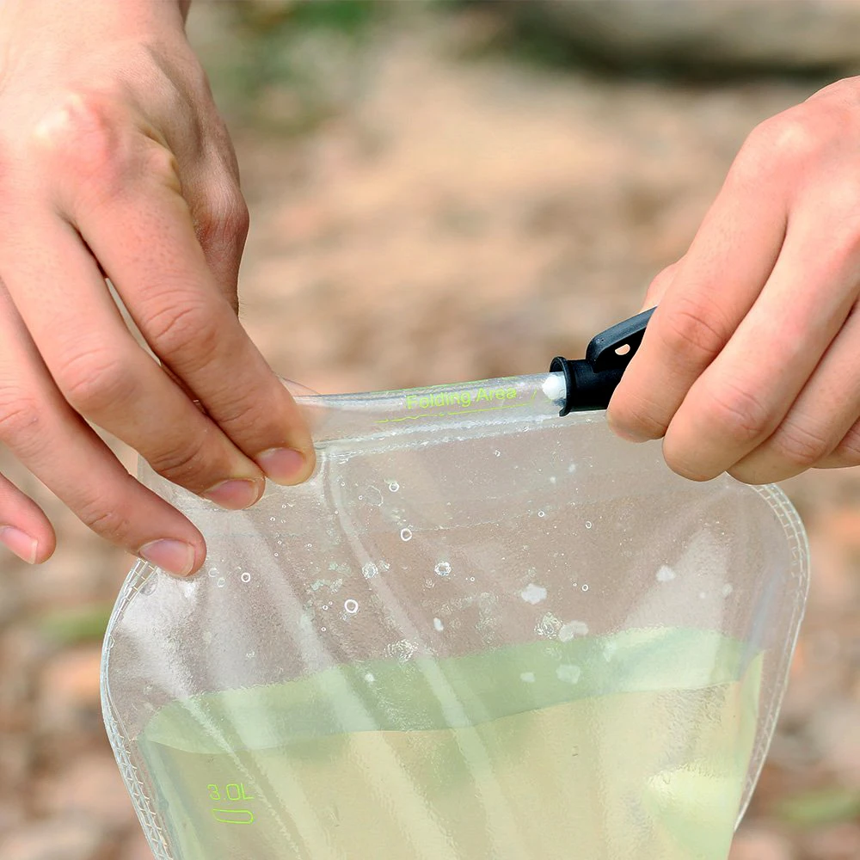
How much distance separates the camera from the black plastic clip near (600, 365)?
410 mm
